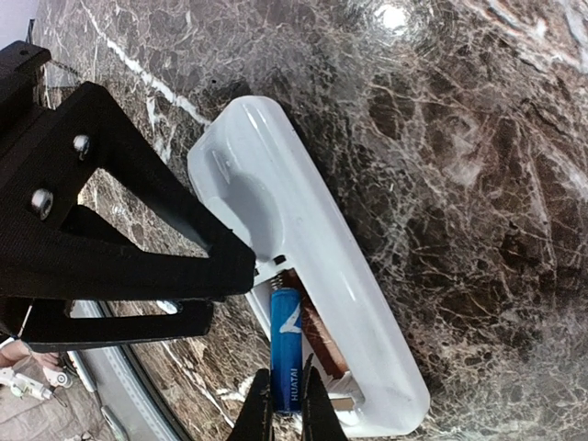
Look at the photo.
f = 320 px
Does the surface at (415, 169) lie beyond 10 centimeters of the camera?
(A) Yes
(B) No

(B) No

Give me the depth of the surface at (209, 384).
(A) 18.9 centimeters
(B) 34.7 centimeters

(A) 18.9 centimeters

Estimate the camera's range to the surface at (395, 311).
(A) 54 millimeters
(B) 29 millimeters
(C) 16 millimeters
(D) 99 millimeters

(D) 99 millimeters

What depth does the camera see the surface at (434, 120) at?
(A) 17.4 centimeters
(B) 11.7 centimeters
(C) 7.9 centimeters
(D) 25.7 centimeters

(C) 7.9 centimeters

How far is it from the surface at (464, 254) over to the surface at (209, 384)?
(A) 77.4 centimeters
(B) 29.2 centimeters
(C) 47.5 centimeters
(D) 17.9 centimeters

(D) 17.9 centimeters

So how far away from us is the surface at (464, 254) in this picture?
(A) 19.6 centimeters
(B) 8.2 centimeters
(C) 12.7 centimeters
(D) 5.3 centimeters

(B) 8.2 centimeters

